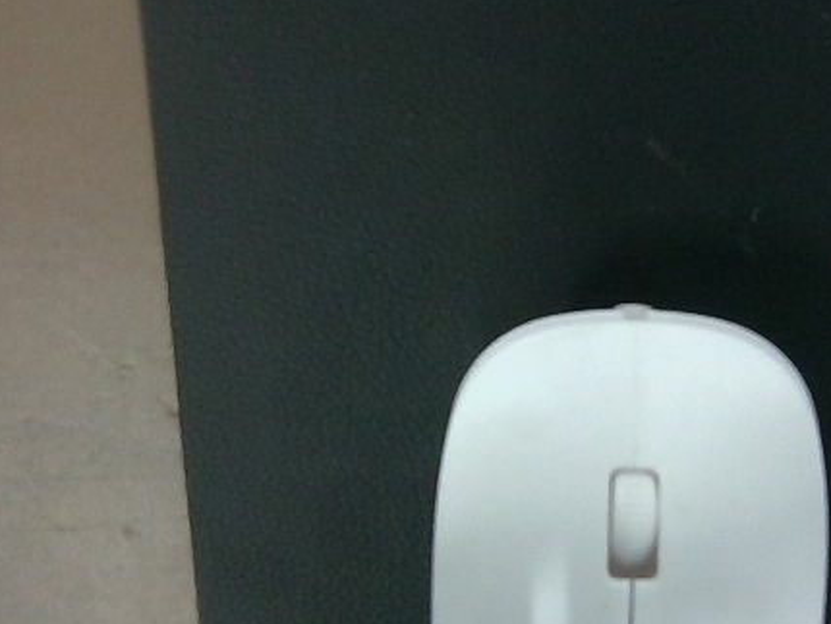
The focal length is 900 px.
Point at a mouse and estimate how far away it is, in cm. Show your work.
Pixel: (630, 539)
Opposite edges: (433, 565), (826, 565)
Apparent span = 826 - 433 = 393 px
True span ~ 6.0 cm
Depth = focal length * true span / apparent span = 900 * 6.0 / 393 = 13.7 cm
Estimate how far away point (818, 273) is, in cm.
15.9
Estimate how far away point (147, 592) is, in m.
0.171
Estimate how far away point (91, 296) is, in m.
0.158
